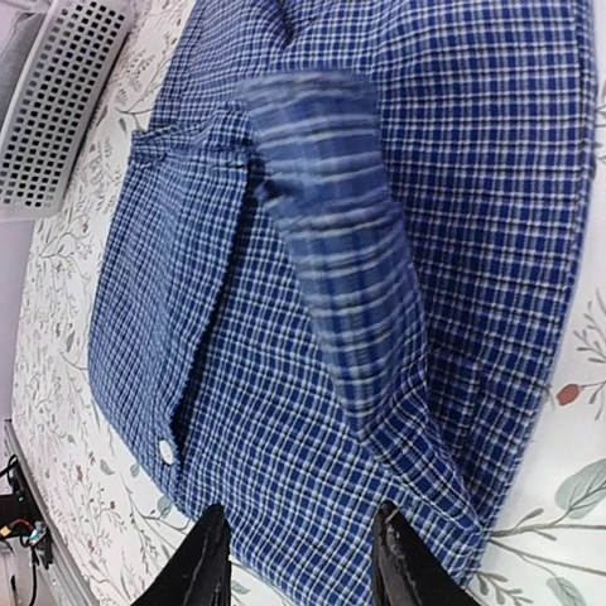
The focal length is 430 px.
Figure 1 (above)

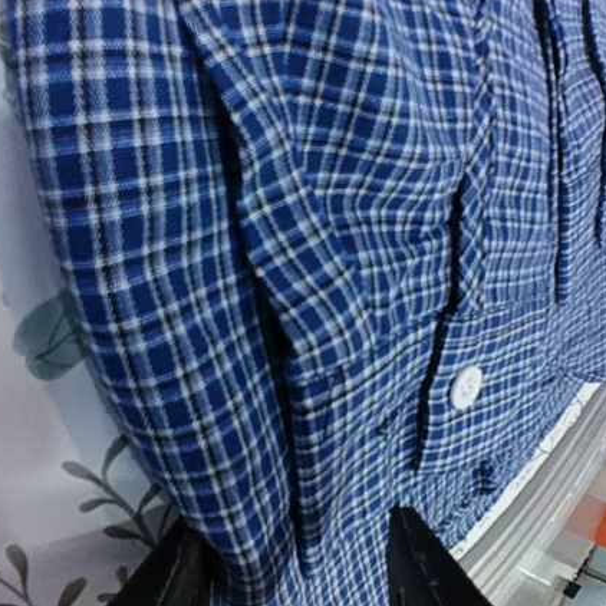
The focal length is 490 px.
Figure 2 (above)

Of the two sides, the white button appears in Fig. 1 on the left.
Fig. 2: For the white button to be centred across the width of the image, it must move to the left.
